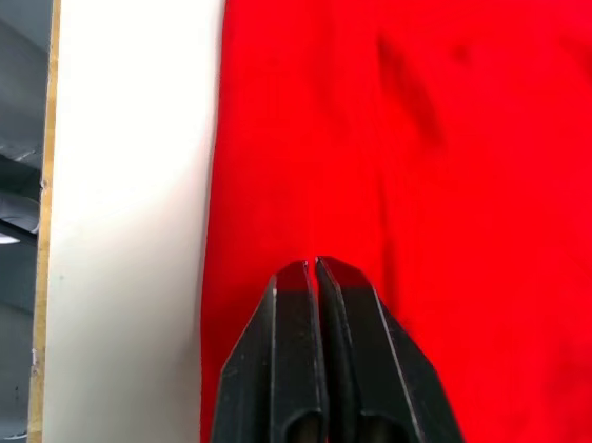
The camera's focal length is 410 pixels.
**Question:** Distance of point (77,36) from the lens, in millimeters? Tell me briefly.
**Answer:** Roughly 145 mm.

**Question:** Depth-wise, which is further back, point (302,107) or point (537,377)? Tell me briefly.
**Answer:** Point (302,107).

**Question:** depth of point (390,273)
Report lengths in millimeters. Tell me briefly.
**Answer:** Approximately 124 mm.

**Question:** From the viewpoint of this shot, is point (109,179) under 200 mm away? Write 1 for yes and 0 for no.
**Answer:** 1

